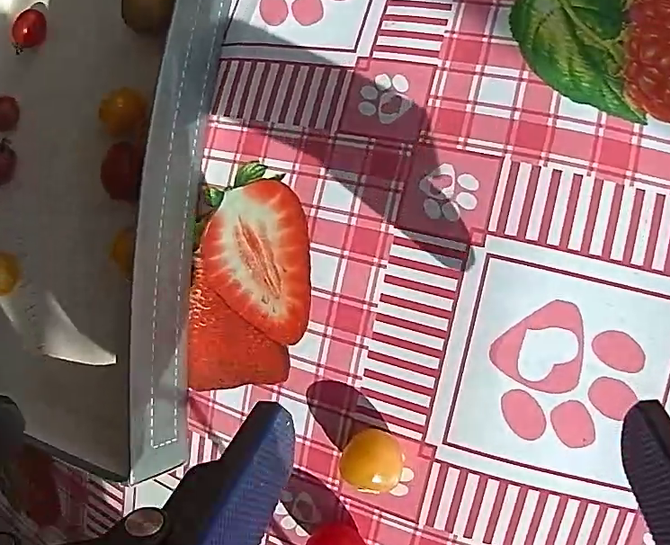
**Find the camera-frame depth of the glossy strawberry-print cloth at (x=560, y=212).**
I'd say 160 mm.

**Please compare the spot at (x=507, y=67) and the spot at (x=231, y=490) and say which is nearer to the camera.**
That would be the spot at (x=231, y=490).

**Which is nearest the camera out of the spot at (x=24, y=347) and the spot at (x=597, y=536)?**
It's the spot at (x=597, y=536).

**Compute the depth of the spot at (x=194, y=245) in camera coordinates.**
It's about 219 mm away.

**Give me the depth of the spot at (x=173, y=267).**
Somewhere near 204 mm.

